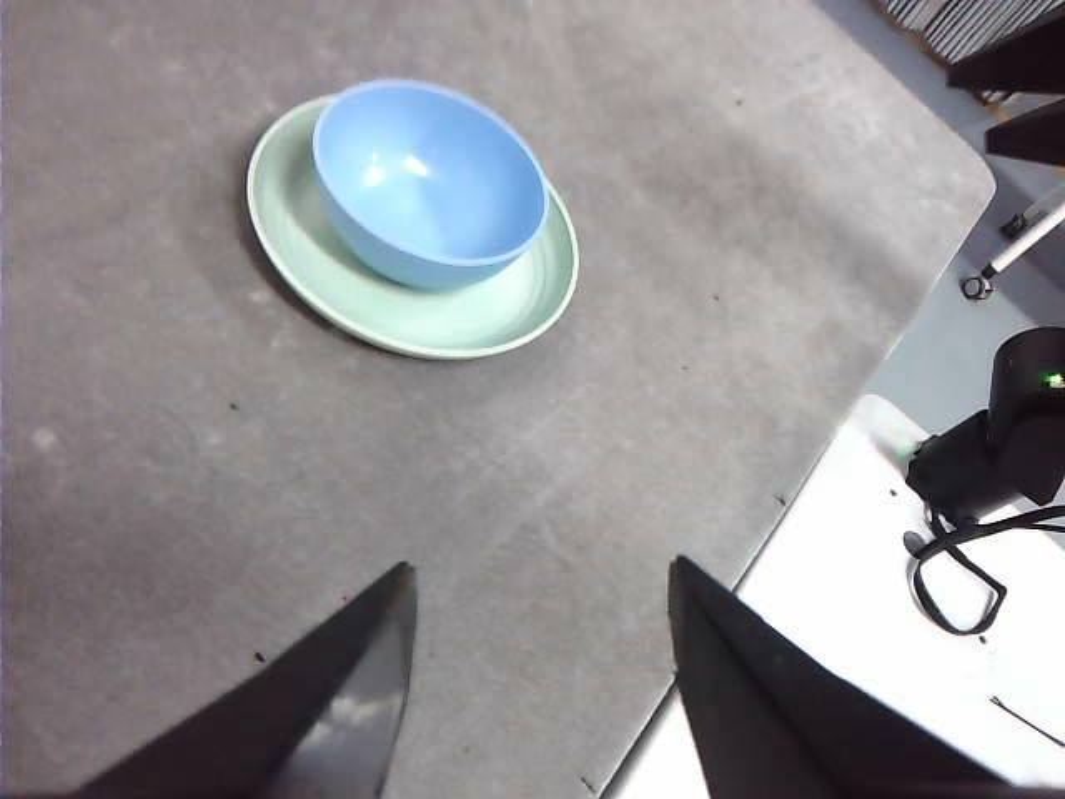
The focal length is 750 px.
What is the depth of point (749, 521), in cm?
46.5
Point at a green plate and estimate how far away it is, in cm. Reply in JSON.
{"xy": [496, 315], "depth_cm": 46.5}
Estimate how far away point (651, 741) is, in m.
0.37
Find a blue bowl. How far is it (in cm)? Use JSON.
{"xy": [435, 190], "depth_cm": 49.0}
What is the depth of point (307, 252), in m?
0.43
